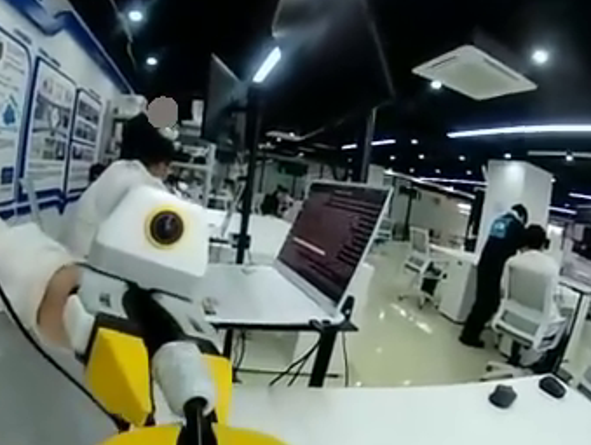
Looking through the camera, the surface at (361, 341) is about 301.2 centimetres away.
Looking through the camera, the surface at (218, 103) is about 149.5 centimetres away.
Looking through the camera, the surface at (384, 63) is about 46.7 centimetres away.
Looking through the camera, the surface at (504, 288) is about 257.2 centimetres away.
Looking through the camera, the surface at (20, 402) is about 22.7 centimetres away.
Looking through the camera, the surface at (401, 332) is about 339.5 centimetres away.
